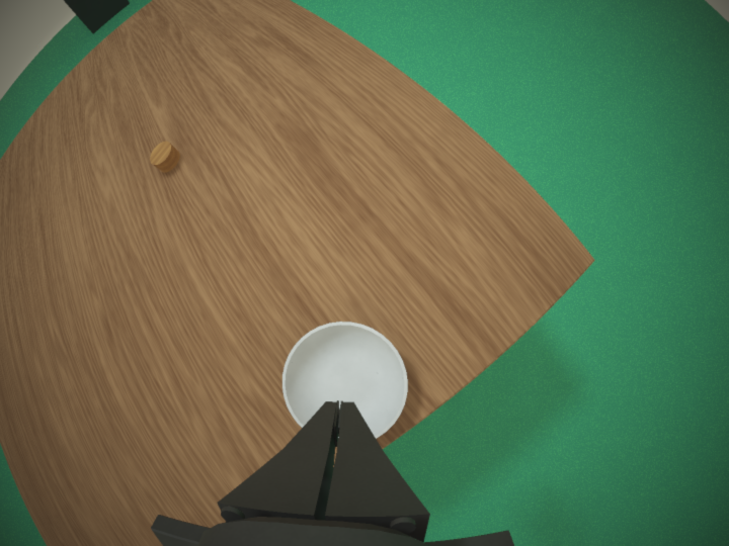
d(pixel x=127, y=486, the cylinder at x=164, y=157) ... 487 mm.
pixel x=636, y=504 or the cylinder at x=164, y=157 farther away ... Pixel x=636, y=504.
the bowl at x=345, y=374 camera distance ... 337 mm.
